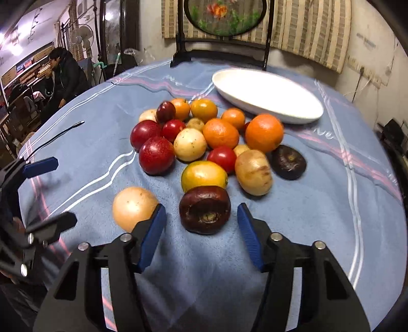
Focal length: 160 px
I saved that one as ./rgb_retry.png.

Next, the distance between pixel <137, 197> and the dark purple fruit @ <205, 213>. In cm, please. 5.6
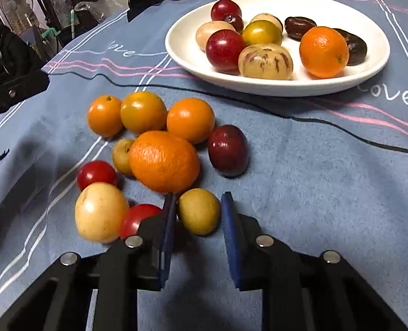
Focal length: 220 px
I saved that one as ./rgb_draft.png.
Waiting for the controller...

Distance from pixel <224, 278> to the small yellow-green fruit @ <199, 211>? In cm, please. 3.9
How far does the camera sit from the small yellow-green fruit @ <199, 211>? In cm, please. 11.4
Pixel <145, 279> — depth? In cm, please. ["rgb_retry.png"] 9.4
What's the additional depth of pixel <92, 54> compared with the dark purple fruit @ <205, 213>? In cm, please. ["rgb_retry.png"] 116.0
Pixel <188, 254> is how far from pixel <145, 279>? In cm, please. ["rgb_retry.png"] 4.2
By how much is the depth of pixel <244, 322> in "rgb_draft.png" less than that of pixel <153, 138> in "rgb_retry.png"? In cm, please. 6.5
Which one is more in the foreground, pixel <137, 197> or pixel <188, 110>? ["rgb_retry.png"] pixel <137, 197>
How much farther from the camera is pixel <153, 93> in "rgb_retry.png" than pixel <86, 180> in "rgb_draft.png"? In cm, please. 17.0
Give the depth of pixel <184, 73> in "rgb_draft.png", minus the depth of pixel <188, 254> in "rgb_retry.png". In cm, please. 11.1
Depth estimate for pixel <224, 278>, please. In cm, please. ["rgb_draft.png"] 10.8
